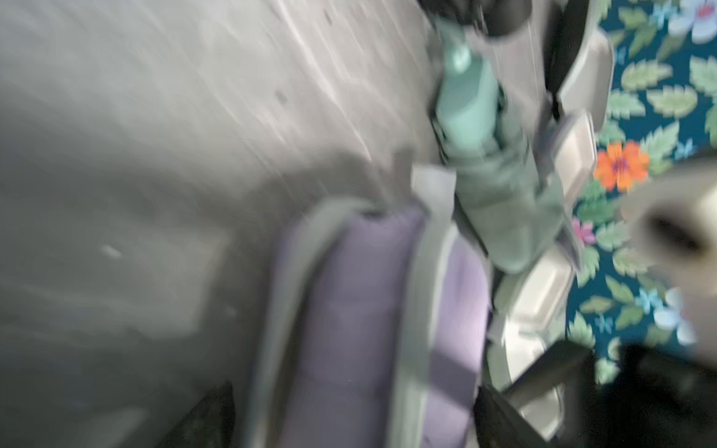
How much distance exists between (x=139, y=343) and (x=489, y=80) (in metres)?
0.194

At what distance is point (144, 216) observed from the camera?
82mm

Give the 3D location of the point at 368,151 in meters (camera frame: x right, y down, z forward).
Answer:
(0.005, -0.032, 0.147)

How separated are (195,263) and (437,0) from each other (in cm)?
16.7

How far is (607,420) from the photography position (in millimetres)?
143

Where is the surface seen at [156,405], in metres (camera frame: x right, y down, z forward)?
(-0.056, 0.048, 0.087)

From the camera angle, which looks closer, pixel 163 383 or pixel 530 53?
pixel 163 383

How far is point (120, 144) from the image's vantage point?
0.078 m

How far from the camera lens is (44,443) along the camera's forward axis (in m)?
0.070

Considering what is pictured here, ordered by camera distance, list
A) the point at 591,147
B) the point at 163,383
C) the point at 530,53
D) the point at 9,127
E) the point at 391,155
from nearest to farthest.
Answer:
the point at 9,127
the point at 163,383
the point at 391,155
the point at 530,53
the point at 591,147

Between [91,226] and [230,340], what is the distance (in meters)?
0.050

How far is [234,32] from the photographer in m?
0.097

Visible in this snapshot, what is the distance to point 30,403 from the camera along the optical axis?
0.068 metres

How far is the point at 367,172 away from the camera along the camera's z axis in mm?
147

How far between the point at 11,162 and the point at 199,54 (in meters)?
0.050

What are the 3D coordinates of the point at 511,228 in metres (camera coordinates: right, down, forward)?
(0.115, 0.003, 0.233)

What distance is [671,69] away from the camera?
22.72 inches

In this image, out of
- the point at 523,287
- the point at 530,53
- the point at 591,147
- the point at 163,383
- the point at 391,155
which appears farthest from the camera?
the point at 591,147

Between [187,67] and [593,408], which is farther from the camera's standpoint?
[593,408]

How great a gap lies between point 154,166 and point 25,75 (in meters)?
0.028

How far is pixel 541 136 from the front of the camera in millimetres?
394

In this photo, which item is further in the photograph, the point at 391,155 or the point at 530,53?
the point at 530,53

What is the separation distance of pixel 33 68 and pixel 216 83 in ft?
0.129
